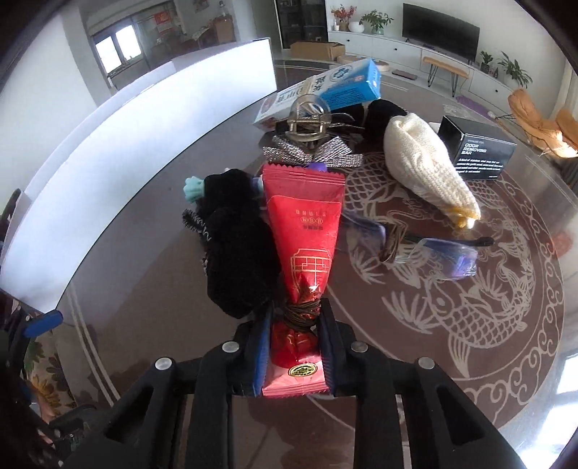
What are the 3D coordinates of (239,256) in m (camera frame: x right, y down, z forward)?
(-0.027, 0.004, 0.109)

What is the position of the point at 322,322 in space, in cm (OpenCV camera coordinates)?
(1.3, 3.3, 9.4)

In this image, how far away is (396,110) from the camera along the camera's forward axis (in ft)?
0.561

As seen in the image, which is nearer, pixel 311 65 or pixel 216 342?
pixel 216 342

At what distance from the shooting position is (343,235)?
0.161m

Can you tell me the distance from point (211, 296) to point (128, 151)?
190mm

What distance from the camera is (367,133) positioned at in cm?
20.2

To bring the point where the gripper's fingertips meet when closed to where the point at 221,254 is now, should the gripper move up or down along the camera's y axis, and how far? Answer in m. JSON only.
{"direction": "up", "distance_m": 0.033}

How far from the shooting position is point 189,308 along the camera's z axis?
0.480ft

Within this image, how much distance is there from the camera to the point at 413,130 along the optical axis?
133 mm

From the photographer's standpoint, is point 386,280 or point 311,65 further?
point 311,65

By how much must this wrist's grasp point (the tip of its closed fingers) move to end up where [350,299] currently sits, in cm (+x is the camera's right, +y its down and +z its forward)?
(3.6, -0.3, 0.9)

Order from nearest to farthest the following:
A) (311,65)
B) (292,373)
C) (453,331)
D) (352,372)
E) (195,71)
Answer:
(352,372) < (292,373) < (453,331) < (195,71) < (311,65)

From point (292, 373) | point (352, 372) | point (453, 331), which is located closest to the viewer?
point (352, 372)

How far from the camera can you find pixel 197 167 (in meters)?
0.226

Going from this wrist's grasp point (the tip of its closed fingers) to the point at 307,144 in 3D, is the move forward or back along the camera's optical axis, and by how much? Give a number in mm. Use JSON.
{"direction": "forward", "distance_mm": 38}

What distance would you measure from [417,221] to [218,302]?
0.157m

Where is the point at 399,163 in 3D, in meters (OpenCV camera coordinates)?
(0.083, -0.066, 0.151)

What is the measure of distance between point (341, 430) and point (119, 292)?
21.2cm

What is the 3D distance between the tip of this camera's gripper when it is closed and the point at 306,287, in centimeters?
3.8

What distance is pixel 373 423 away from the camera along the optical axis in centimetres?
4.3

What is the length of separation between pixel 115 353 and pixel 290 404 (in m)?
0.152

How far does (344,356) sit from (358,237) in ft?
0.335

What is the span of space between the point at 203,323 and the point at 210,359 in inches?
3.11

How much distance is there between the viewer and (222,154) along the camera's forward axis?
0.231m

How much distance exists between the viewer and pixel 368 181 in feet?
0.608
